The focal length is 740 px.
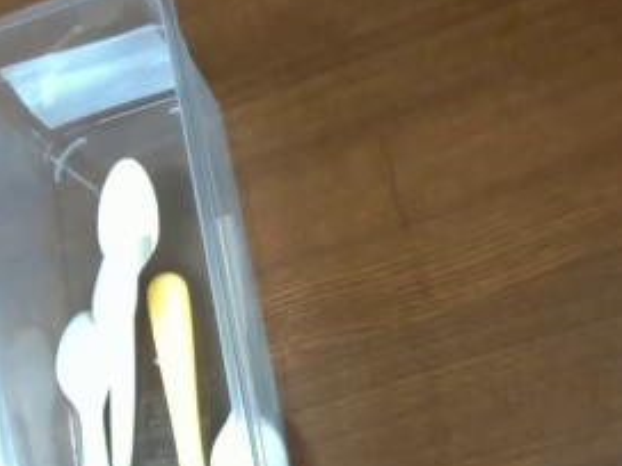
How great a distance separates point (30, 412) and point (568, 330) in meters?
0.270

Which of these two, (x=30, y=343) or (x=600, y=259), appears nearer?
(x=600, y=259)

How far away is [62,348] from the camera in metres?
0.397

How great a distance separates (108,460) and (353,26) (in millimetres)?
273

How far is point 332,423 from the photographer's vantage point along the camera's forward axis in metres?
0.364

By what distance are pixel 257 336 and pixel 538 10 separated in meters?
0.227

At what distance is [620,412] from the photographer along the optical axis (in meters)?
0.340

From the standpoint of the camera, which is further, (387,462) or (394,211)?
(394,211)

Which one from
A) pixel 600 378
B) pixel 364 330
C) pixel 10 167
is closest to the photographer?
pixel 600 378

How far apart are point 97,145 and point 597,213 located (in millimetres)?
277

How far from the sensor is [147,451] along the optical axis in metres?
0.375

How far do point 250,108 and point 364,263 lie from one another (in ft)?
0.375

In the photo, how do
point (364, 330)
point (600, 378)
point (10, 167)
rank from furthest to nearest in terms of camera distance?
point (10, 167) > point (364, 330) > point (600, 378)

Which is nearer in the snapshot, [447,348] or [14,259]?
[447,348]

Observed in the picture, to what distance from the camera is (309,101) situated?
0.418 meters

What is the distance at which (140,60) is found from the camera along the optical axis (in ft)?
1.296

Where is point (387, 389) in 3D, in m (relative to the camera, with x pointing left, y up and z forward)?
(-0.036, -0.076, 0.363)

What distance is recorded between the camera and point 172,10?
33.9 centimetres

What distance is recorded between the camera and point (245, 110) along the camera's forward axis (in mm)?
425

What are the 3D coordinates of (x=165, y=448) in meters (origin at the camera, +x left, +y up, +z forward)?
(0.075, -0.111, 0.373)

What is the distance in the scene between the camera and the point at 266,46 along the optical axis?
1.426 ft

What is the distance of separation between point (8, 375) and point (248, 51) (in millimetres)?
226

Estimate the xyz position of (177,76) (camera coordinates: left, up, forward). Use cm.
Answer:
(6.1, 7.1, 33.4)
